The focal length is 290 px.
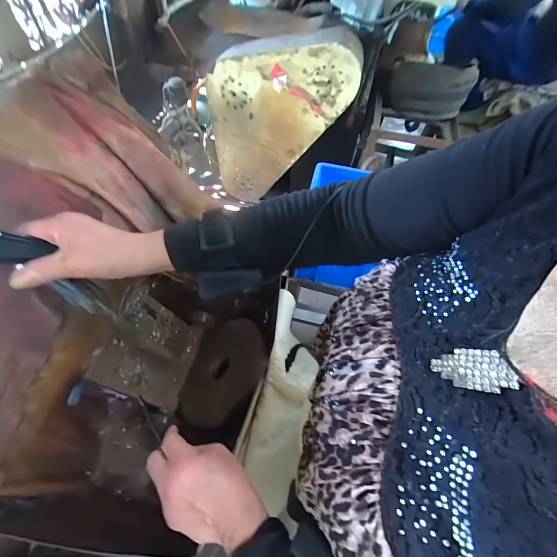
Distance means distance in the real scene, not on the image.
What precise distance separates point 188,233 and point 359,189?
179 millimetres

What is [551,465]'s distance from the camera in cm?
11.9

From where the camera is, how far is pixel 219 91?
1.131m

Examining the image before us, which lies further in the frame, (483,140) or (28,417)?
(28,417)

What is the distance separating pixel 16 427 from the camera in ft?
0.998

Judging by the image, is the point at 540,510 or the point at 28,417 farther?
the point at 28,417

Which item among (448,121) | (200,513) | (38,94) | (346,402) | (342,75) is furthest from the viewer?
(448,121)

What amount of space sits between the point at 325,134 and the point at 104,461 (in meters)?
1.334

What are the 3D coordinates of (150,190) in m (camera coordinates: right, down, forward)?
(-0.210, -0.145, 0.473)

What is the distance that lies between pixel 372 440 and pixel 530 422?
0.081 meters

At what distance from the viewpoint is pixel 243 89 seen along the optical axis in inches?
45.08

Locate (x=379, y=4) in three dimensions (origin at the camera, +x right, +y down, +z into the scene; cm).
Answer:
(42.1, -114.7, 120.4)

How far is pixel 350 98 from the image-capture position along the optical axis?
115.1 centimetres

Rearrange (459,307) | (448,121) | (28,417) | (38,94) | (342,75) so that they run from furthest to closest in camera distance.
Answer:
1. (448,121)
2. (342,75)
3. (38,94)
4. (28,417)
5. (459,307)

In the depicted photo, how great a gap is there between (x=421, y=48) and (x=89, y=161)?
6.523ft

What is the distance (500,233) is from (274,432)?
435mm

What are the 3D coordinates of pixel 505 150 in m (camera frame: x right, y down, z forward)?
(0.152, -0.085, 0.192)

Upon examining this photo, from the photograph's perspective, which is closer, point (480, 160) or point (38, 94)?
point (480, 160)

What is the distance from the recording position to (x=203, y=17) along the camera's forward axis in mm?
1175

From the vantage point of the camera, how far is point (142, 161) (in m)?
0.450

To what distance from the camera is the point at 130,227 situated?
0.432 metres

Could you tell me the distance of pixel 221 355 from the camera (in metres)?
0.549

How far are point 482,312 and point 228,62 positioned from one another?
1.277m
